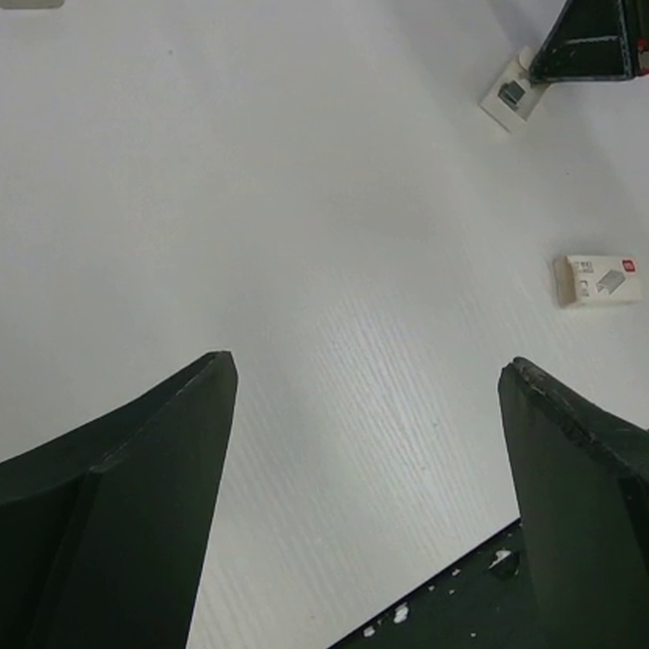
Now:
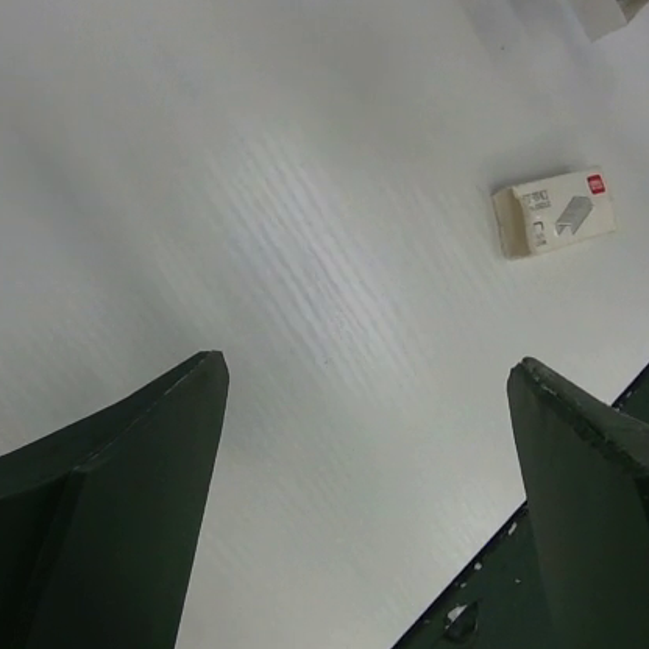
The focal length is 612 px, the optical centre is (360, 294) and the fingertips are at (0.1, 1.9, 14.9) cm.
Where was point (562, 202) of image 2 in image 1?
[602, 271]
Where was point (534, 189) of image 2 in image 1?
[582, 260]
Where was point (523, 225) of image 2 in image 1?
[573, 281]
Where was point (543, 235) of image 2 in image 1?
[586, 289]
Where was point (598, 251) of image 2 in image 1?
[631, 315]
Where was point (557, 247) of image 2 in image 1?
[598, 303]
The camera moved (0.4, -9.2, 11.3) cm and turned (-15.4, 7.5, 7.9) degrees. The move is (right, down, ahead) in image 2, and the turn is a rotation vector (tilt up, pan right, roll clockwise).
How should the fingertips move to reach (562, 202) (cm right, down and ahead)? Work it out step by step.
Match in image 1: (602, 271)
Lens distortion: small
With the camera's turn undone = (602, 271) rotated by (15.4, -7.5, -7.9) degrees = (507, 77)
Disparity in y = 77 − 202 = -125 px
Pixels from centre = 77 − 294 = -217 px
Depth = (focal length × move down − pixels from centre × move ahead) / disparity = (612 × (-9.2) − (-217) × 11.3) / (-125) = (-5630.4 − (-2452.1)) / (-125) = -3178.3 / (-125) = 25.4 cm
Right of the camera = (x − centre x) × depth / focal length = (562 − 360) × 25.4 / 612 = 8.4 cm
Down from the camera = (y − centre y) × depth / focal length = (202 − 294) × 25.4 / 612 = -3.8 cm
From the fingertips = (right, down, depth) − fingertips = (8.4, -3.8, 25.4) − (0.1, 1.9, 14.9) = (8.3, -5.7, 10.5) cm
Between the fingers? no
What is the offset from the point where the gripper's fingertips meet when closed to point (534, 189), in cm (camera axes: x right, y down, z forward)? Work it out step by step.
Match in image 1: (582, 260)
Lens distortion: small
With the camera's turn undone = (582, 260) rotated by (15.4, -7.5, -7.9) degrees = (487, 67)
Disparity in y = 67 − 189 = -122 px
Pixels from centre = 67 − 294 = -227 px
Depth = (focal length × move down − pixels from centre × move ahead) / disparity = (612 × (-9.2) − (-227) × 11.3) / (-122) = (-5630.4 − (-2565.1)) / (-122) = -3065.3 / (-122) = 25.1 cm
Right of the camera = (x − centre x) × depth / focal length = (534 − 360) × 25.1 / 612 = 7.1 cm
Down from the camera = (y − centre y) × depth / focal length = (189 − 294) × 25.1 / 612 = -4.3 cm
From the fingertips = (right, down, depth) − fingertips = (7.1, -4.3, 25.1) − (0.1, 1.9, 14.9) = (7.0, -6.2, 10.2) cm
Between the fingers? no
